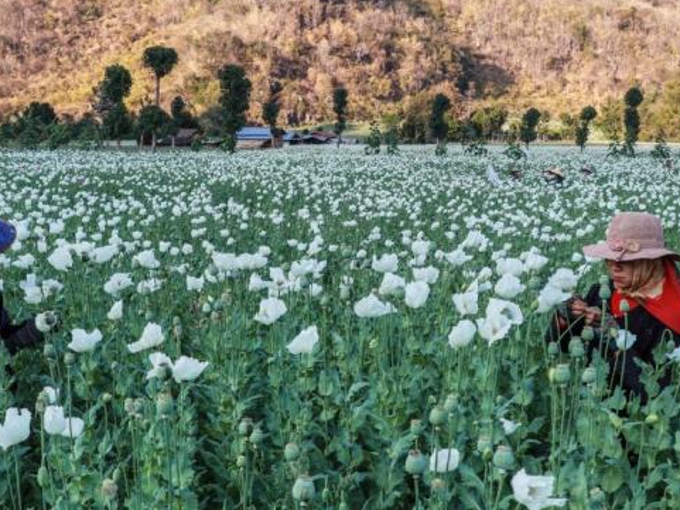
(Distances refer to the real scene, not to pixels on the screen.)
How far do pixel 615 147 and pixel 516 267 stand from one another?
33969 millimetres

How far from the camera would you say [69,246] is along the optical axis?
6271mm

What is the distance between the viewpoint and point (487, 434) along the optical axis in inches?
119

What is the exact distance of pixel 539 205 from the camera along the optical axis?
512 inches

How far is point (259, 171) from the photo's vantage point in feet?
77.8

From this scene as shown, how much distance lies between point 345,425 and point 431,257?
478 cm

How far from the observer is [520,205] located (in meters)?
14.2

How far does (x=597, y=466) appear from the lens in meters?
3.39

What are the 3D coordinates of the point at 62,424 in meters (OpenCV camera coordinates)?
(-0.99, 0.61, 3.00)

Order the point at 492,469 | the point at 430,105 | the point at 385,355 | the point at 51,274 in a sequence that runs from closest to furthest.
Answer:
1. the point at 492,469
2. the point at 385,355
3. the point at 51,274
4. the point at 430,105

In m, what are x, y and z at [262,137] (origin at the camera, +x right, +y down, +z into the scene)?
(-7.04, -10.61, 76.18)

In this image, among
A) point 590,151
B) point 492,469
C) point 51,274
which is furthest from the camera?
point 590,151

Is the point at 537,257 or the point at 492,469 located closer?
the point at 492,469

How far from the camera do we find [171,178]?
20.4 meters

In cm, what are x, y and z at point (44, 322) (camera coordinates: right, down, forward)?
(-136, 31, 386)

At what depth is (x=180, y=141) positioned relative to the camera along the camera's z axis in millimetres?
71399

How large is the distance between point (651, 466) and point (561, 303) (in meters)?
1.18

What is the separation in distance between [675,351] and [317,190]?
1212 centimetres

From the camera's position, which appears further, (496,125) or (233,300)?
(496,125)

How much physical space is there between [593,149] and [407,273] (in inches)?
1860

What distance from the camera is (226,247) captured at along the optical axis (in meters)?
9.81

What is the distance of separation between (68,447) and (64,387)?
1.19 m

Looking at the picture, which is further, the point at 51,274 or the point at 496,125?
the point at 496,125
